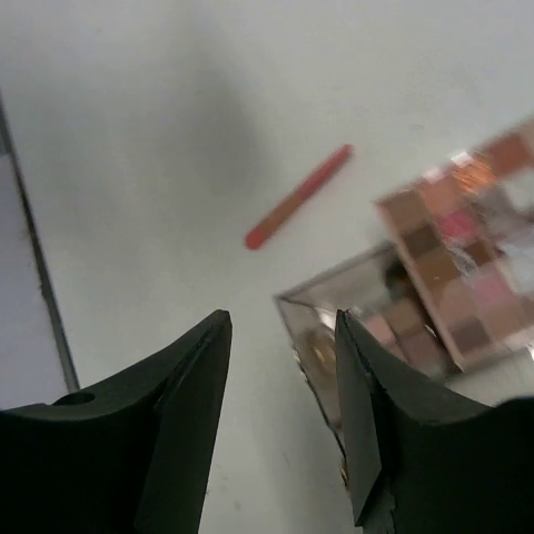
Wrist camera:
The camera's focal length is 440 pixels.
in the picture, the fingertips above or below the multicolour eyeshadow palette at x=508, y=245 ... Below
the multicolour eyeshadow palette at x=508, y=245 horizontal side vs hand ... Right
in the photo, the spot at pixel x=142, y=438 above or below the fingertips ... Below
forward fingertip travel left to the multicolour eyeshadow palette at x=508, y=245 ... 7.3 centimeters
